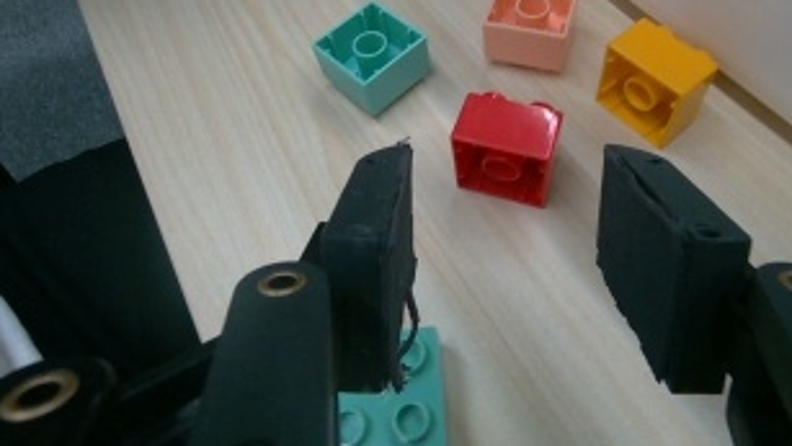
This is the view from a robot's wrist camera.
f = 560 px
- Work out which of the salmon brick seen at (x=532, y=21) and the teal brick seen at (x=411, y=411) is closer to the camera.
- the teal brick
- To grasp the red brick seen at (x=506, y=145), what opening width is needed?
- 3.2cm
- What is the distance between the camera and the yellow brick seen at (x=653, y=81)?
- 18.9cm
